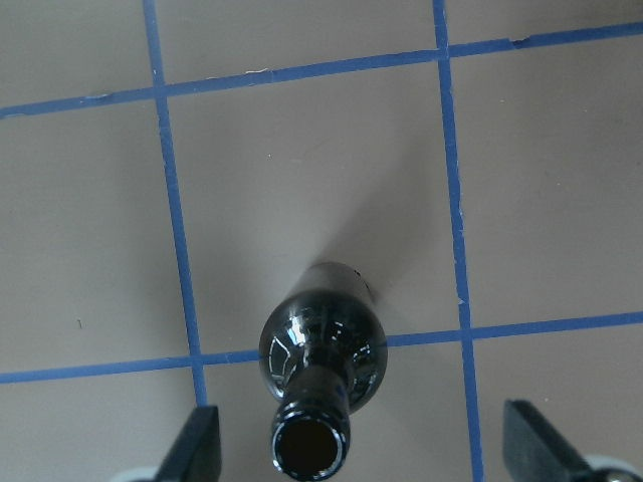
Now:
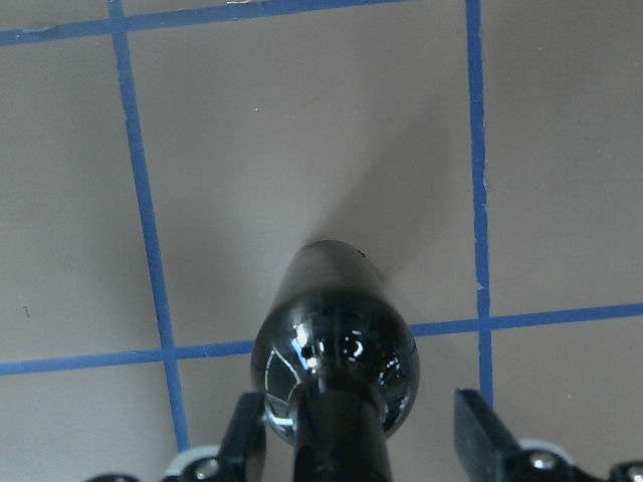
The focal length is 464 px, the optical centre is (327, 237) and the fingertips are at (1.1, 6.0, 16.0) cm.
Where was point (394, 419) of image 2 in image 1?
[364, 392]
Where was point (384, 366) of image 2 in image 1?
[358, 349]
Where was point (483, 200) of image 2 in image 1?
[460, 227]
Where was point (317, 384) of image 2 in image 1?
[303, 354]
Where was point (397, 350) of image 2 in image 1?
[369, 340]
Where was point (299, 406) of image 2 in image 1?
[289, 374]
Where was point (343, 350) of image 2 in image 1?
[329, 336]
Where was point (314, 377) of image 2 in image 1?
[301, 349]
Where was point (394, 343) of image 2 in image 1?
[368, 335]
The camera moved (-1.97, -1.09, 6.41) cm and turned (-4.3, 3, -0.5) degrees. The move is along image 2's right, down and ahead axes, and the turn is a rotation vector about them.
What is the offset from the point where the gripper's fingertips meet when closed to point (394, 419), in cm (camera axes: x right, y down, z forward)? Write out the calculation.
Match in image 1: (364, 392)
Lens distortion: small
With the camera's turn undone = (364, 392) rotated by (4.3, -3, 0.5) degrees = (338, 354)
Disparity in y = 354 − 419 = -65 px
Pixels from centre = 354 − 237 = 117 px
Depth = (focal length × move down − pixels from centre × move ahead) / disparity = (464 × (-1.09) − 117 × 6.41) / (-65) = (-505.76 − 749.97) / (-65) = -1255.73 / (-65) = 19.3 cm
Right of the camera = (x − centre x) × depth / focal length = (394 − 327) × 19.3 / 464 = 2.8 cm
Down from the camera = (y − centre y) × depth / focal length = (419 − 237) × 19.3 / 464 = 7.6 cm
Offset = (right, down, depth) − fingertips = (2.8, 7.6, 19.3) − (1.1, 6.0, 16.0) = (1.7, 1.6, 3.3) cm
Between the fingers? no
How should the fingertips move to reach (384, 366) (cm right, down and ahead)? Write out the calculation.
Match in image 1: (358, 349)
Lens distortion: small
With the camera's turn undone = (358, 349) rotated by (4.3, -3, 0.5) degrees = (333, 313)
Disparity in y = 313 − 366 = -53 px
Pixels from centre = 313 − 237 = 76 px
Depth = (focal length × move down − pixels from centre × move ahead) / disparity = (464 × (-1.09) − 76 × 6.41) / (-53) = (-505.76 − 487.16) / (-53) = -992.92 / (-53) = 18.7 cm
Right of the camera = (x − centre x) × depth / focal length = (384 − 327) × 18.7 / 464 = 2.3 cm
Down from the camera = (y − centre y) × depth / focal length = (366 − 237) × 18.7 / 464 = 5.2 cm
Offset = (right, down, depth) − fingertips = (2.3, 5.2, 18.7) − (1.1, 6.0, 16.0) = (1.2, -0.8, 2.7) cm
Between the fingers? no
